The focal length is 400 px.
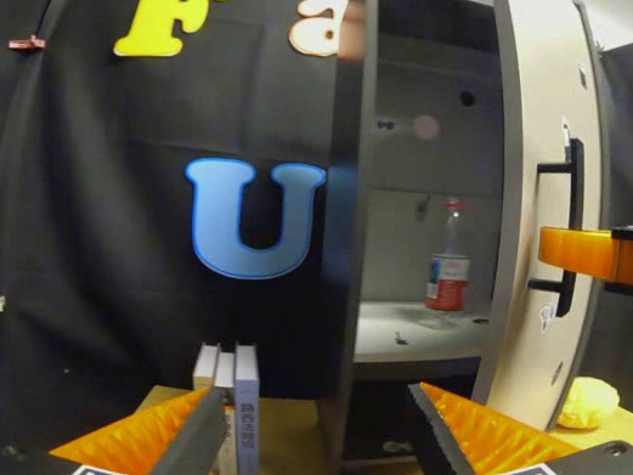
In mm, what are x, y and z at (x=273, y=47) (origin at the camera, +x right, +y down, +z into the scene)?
(-116, -580, 933)

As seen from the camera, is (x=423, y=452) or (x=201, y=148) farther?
(x=201, y=148)

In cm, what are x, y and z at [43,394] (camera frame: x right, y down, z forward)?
(-71.4, 49.0, 76.1)

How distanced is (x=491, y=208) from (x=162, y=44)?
953 mm

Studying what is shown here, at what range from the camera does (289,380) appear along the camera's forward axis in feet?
3.166

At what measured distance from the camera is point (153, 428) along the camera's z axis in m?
0.114

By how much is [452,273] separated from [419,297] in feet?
0.738

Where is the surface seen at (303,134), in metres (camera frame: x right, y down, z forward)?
(-0.034, -0.297, 0.953)

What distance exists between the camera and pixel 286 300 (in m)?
0.953

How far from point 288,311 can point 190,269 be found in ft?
0.884

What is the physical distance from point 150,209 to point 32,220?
1.048 feet

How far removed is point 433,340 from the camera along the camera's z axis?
1.859ft

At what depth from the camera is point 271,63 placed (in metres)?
0.932

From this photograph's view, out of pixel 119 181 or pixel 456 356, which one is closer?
pixel 456 356

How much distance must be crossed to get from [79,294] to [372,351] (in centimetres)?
72.4

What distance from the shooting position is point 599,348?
90.6 centimetres

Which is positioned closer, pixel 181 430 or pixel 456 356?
pixel 181 430

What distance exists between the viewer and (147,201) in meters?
0.868

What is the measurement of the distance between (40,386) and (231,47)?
3.782 feet

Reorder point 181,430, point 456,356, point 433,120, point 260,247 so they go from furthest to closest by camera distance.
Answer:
point 260,247 → point 433,120 → point 456,356 → point 181,430

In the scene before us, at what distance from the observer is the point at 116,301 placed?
84.8 centimetres

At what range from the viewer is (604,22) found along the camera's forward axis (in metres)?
1.050

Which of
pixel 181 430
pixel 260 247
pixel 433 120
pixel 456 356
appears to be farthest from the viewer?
pixel 260 247
